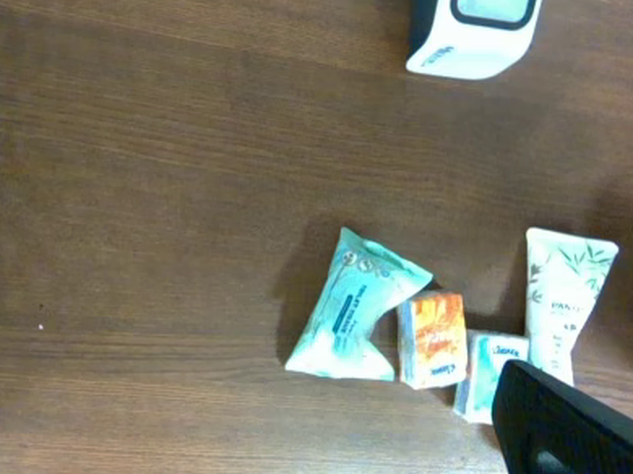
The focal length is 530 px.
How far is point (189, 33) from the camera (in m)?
0.438
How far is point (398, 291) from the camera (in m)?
0.411
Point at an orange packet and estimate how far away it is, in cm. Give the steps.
Pixel: (434, 338)
Endpoints: (430, 292), (434, 386)
Size in pixels = √((434 − 430)² + (386 − 292)²) = 94 px
Real size ≈ 7.9 cm
Depth = focal length × real size ÷ size in pixels = 530 × 7.9 ÷ 94 = 44.5 cm
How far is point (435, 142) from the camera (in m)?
0.476
